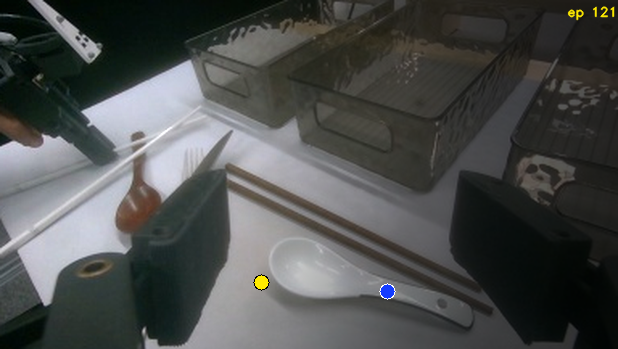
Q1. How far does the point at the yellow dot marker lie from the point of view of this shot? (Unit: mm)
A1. 258 mm or so.

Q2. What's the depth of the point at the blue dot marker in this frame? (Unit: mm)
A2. It's about 226 mm away.

